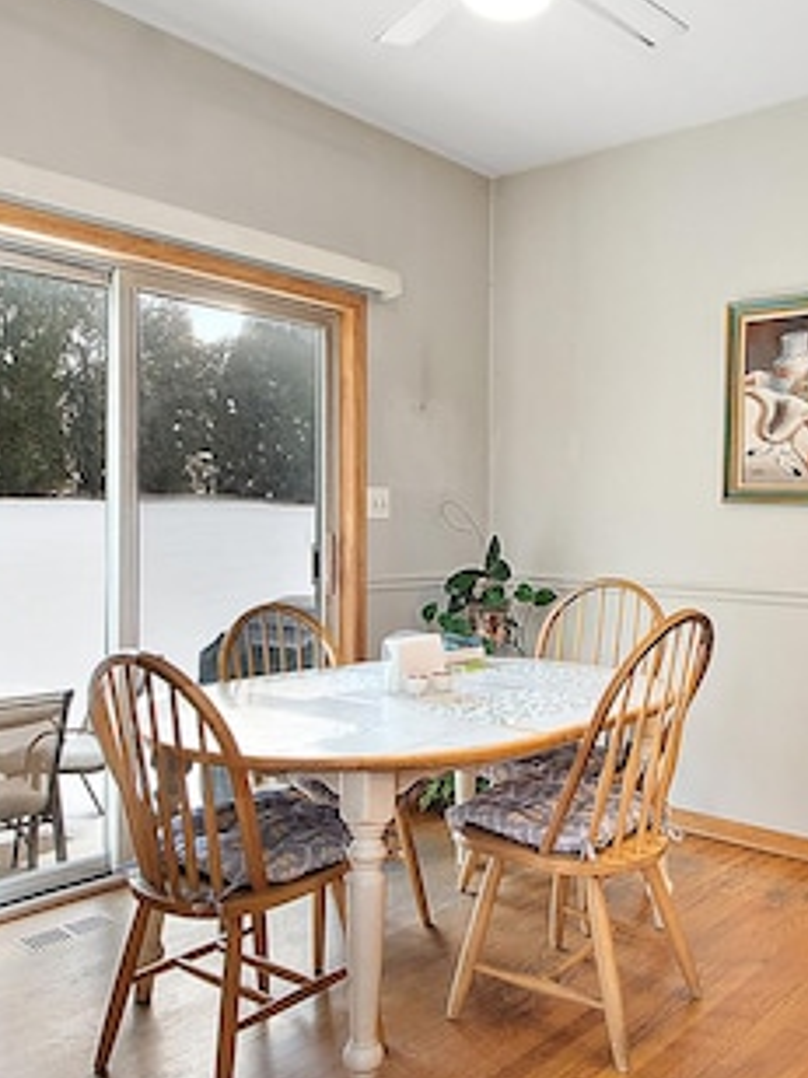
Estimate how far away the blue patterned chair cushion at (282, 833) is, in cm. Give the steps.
Edge pixels: (196, 863), (343, 822)
True size ≈ 32.8 cm
Size in pixels = √((343 − 196)² + (863 − 822)²) = 153 px
Focal length ≈ 1020 px
Depth = focal length × true size ÷ size in pixels = 1020 × 32.8 ÷ 153 = 218.7 cm
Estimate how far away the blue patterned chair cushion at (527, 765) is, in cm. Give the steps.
Edge pixels: (479, 786), (575, 756)
True size ≈ 26.7 cm
Size in pixels = √((575 − 479)² + (786 − 756)²) = 101 px
Depth = focal length × true size ÷ size in pixels = 1020 × 26.7 ÷ 101 = 269.6 cm
